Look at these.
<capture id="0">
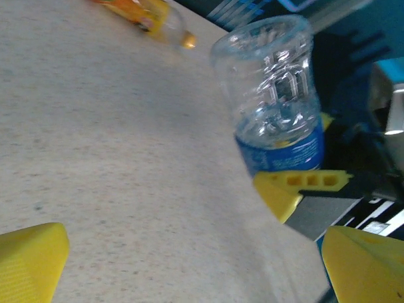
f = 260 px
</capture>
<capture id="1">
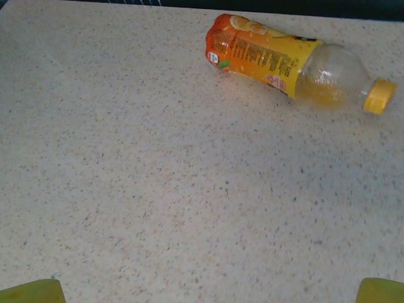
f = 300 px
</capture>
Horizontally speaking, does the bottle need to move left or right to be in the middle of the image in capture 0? right
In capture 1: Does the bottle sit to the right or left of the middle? right
